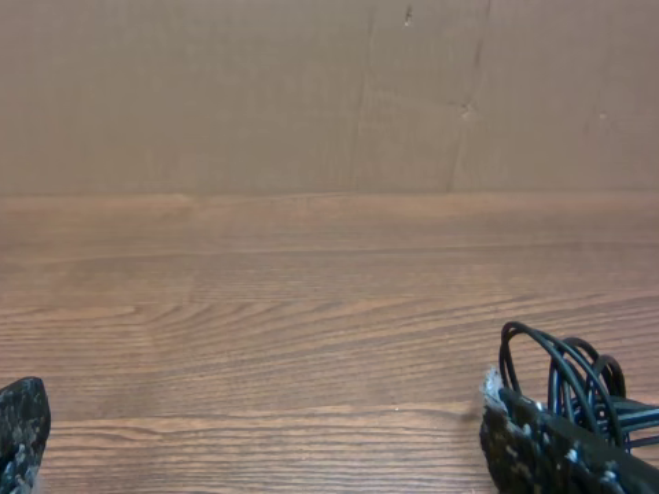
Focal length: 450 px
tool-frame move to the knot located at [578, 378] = right: 16 centimeters, down: 9 centimeters, forward: 11 centimeters
